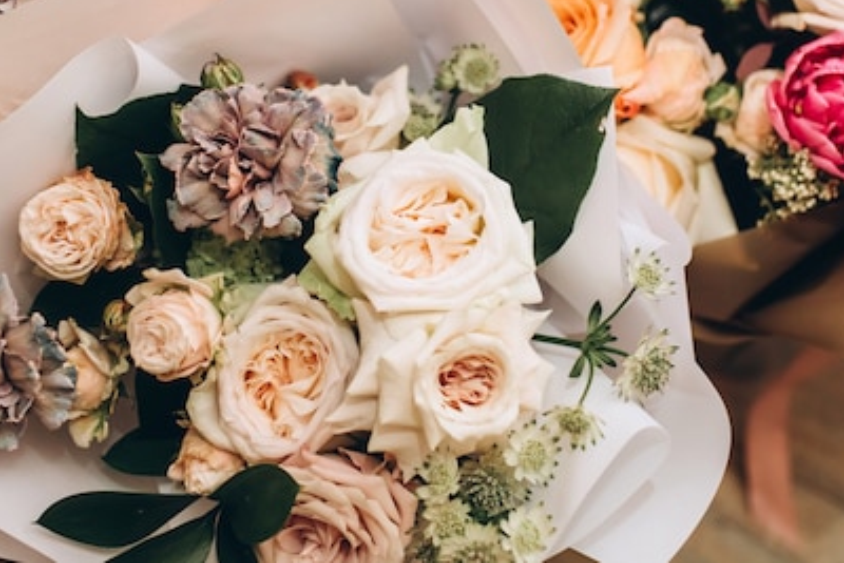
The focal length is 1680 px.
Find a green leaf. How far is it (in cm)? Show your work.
Location: (547, 148)
Edge pixels: (543, 74), (549, 256)
Apparent size = √((549 - 543)² + (256 - 74)²) = 182 px
Real size ≈ 7.6 cm
Distance from the camera = focal length · real size / apparent size = 1680 · 7.6 / 182 = 70.2 cm
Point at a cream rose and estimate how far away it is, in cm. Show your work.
Location: (425, 235)
Edge pixels: (317, 228), (530, 243)
Apparent size = √((530 - 317)² + (243 - 228)²) = 214 px
Real size ≈ 8.4 cm
Distance from the camera = focal length · real size / apparent size = 1680 · 8.4 / 214 = 65.9 cm
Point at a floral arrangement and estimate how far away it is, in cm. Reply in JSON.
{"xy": [785, 17], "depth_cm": 78.7}
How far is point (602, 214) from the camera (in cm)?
70.1
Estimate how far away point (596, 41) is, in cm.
79.3
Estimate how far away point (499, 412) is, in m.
0.647
